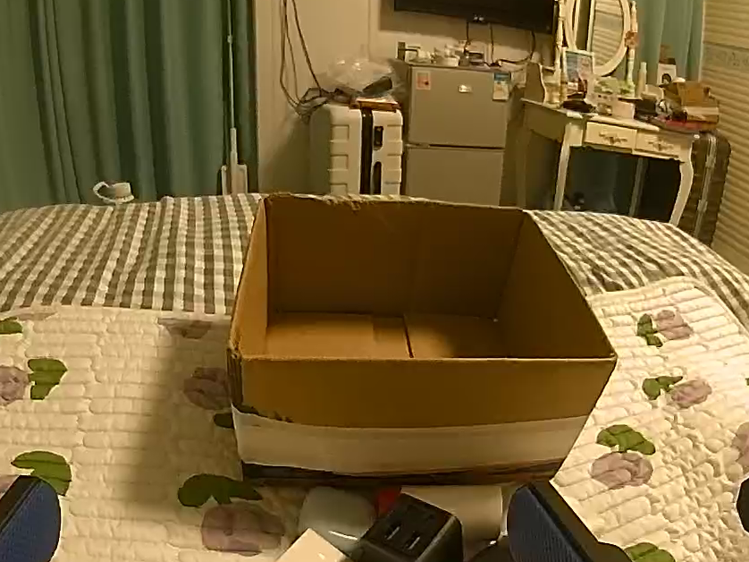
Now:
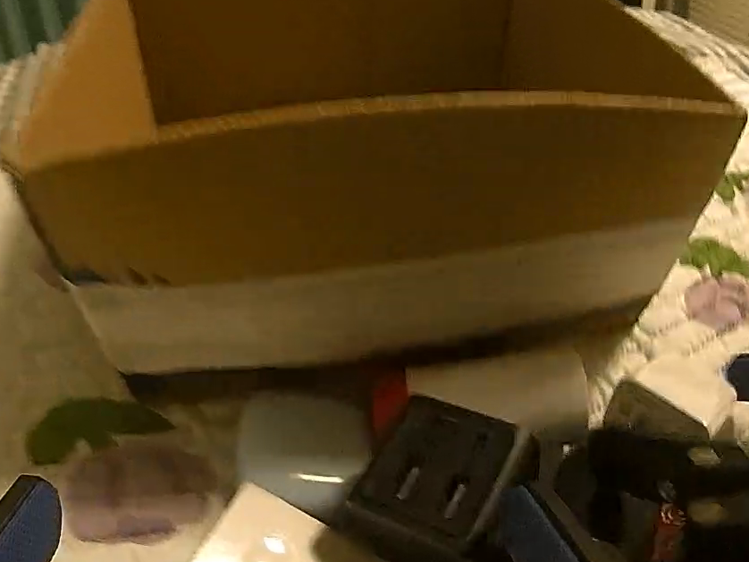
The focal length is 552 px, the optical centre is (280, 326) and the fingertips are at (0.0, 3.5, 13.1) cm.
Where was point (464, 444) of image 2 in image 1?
[422, 518]
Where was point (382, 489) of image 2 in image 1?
[379, 535]
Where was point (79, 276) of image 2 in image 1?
[246, 410]
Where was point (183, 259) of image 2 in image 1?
[304, 412]
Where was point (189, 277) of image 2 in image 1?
[303, 421]
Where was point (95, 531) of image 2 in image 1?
[216, 545]
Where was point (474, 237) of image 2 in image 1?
[447, 422]
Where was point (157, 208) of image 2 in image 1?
[297, 390]
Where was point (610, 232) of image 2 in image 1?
[533, 423]
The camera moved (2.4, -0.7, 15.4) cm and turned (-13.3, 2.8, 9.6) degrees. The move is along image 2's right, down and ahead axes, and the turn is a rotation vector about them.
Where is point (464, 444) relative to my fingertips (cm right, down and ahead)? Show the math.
Same point in image 1: (422, 518)
Lens distortion: too large to triangulate
Estimated depth ≈ 13.2 cm
Right of the camera ≈ 4.7 cm
Down from the camera ≈ 3.0 cm
From the fingertips = (right, down, depth) - fingertips = (4.7, 3.0, 13.2) - (0.0, 3.5, 13.1) = (4.7, -0.5, 0.1) cm
Would closing now pinch that exact spot? maybe
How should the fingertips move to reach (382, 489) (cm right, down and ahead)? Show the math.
Same point in image 1: (379, 535)
Lens distortion: too large to triangulate
Estimated depth ≈ 13.3 cm
Right of the camera ≈ 2.6 cm
Down from the camera ≈ 4.1 cm
From the fingertips = (right, down, depth) - fingertips = (2.6, 4.1, 13.3) - (0.0, 3.5, 13.1) = (2.6, 0.6, 0.2) cm
Would closing now pinch that exact spot? maybe
